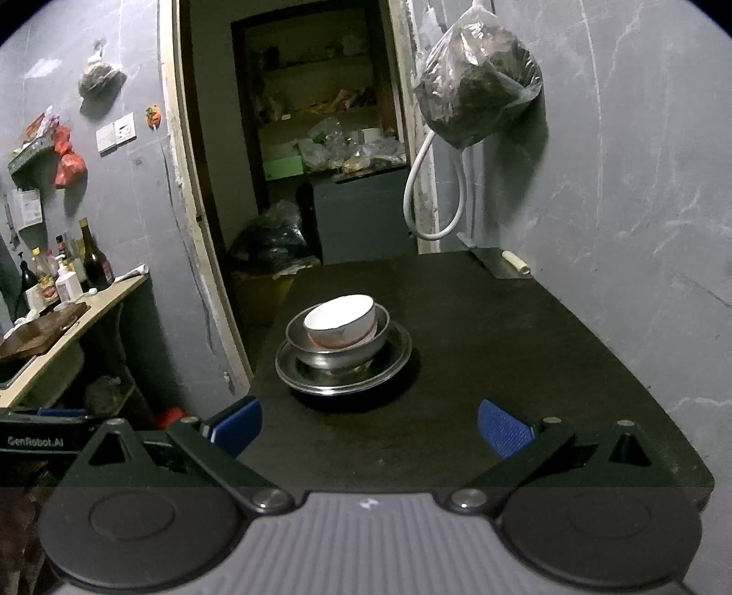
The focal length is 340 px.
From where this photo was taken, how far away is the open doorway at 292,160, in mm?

Estimated at 1846 millimeters.

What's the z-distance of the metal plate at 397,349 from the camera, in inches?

The metal plate at 397,349 sits about 15.8 inches away.

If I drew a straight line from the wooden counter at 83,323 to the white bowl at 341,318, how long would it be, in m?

My estimate is 0.792 meters.

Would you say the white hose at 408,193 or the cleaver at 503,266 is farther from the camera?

The white hose, by depth.

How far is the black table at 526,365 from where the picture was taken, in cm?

38.3 centimeters or so.

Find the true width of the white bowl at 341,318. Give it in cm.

Close to 8.0 centimeters.

